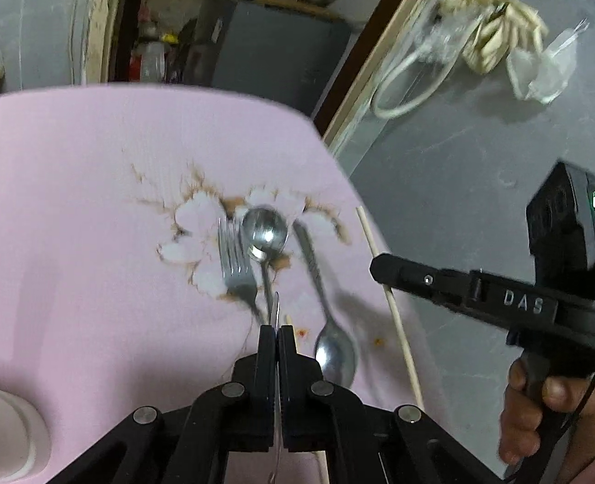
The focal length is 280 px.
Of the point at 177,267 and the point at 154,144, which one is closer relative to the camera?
the point at 177,267

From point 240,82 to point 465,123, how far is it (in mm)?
779

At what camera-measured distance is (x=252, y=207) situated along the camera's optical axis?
269mm

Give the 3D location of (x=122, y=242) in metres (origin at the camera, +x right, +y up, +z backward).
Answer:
(-0.135, 0.002, -0.189)

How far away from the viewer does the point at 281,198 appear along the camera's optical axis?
0.958 ft

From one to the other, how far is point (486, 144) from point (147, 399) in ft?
2.560

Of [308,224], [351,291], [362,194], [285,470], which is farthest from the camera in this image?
[362,194]

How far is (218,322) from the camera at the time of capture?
184mm

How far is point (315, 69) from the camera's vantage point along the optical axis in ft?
3.292

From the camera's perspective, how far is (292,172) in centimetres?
32.3

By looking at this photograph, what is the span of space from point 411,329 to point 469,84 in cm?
67.9

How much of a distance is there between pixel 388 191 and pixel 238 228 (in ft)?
2.363

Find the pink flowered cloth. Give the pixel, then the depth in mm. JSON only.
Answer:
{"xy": [50, 218], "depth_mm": 165}

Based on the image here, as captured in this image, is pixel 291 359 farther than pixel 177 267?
No

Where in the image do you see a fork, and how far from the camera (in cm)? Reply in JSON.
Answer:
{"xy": [236, 264], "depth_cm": 22.0}

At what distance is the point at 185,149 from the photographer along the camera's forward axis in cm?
27.5

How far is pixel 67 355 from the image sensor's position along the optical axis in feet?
0.404

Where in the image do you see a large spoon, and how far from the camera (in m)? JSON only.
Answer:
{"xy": [264, 230], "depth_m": 0.237}

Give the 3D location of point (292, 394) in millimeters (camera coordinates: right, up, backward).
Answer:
(-1, -46, -77)

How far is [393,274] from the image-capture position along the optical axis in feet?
0.525
